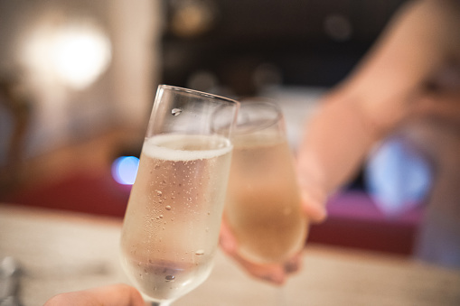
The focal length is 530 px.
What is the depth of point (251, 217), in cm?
39.5
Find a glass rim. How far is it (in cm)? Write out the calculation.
Pixel: (198, 93)
Opposite edges: (158, 85), (239, 102)
Size in the image = sqrt((239 - 158)**2 + (102 - 85)**2) = 83 px
Real size ~ 5.4 cm
Depth = focal length * real size / size in the image = 530 * 5.4 / 83 = 34.5 cm
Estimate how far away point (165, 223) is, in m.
0.339
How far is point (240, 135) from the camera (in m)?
0.398
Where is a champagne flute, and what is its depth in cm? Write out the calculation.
Pixel: (264, 188)
Opposite edges: (257, 101), (271, 262)
Size in the image = sqrt((271 - 257)**2 + (262 - 101)**2) = 162 px
Real size ~ 12.1 cm
Depth = focal length * real size / size in the image = 530 * 12.1 / 162 = 39.6 cm
